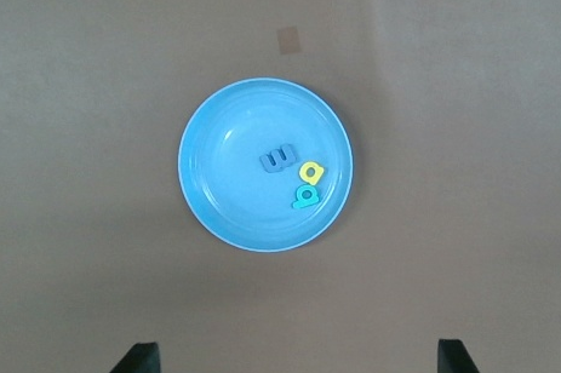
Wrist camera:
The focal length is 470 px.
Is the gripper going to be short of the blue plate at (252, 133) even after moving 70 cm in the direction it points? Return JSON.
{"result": false}
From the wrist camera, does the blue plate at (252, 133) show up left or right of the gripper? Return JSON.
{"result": "left"}
